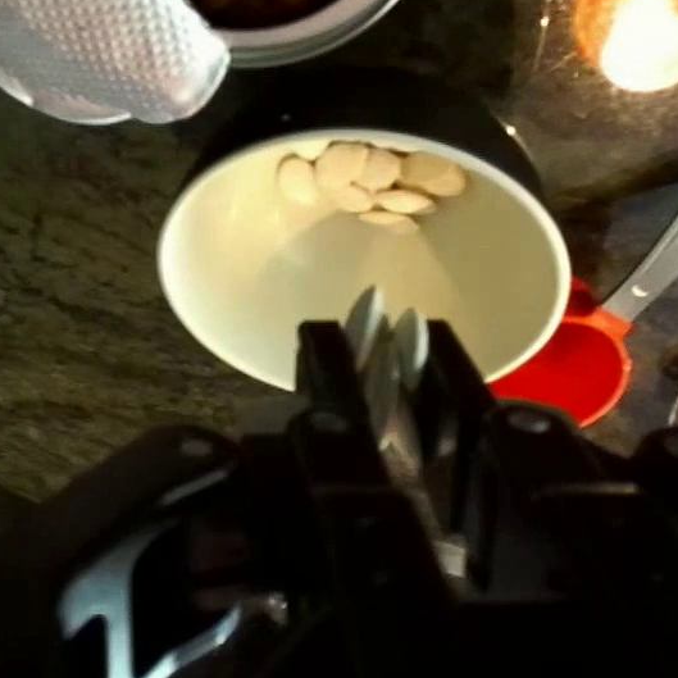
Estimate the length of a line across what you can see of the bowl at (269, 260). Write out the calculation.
Real span ≈ 10.3 cm
Edges: (160, 238), (554, 221)
Apparent span = √((554 − 160)² + (238 − 221)²) = 394 px
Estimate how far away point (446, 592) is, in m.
0.09
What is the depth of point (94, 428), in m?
0.49
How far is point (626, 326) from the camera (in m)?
0.31
